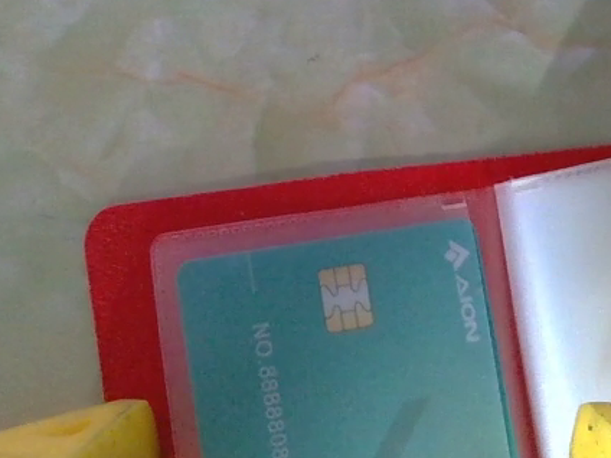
- How far off is pixel (36, 431) from the teal credit card @ (356, 406)?
- 49 mm
- If I'm looking through this camera, how far away is the teal credit card @ (356, 406)?
- 99 mm
- Camera distance of pixel (288, 306)?
- 100 mm
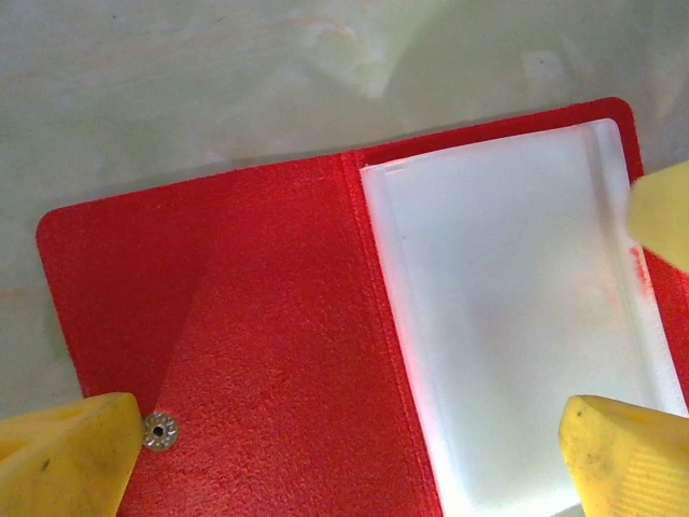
- How far off is pixel (391, 307) from pixel (95, 147)?
- 82 mm
- If I'm looking through this camera, how far away is the card holder @ (269, 323)?
- 104 mm
- Camera distance of pixel (95, 147)?
- 100 mm
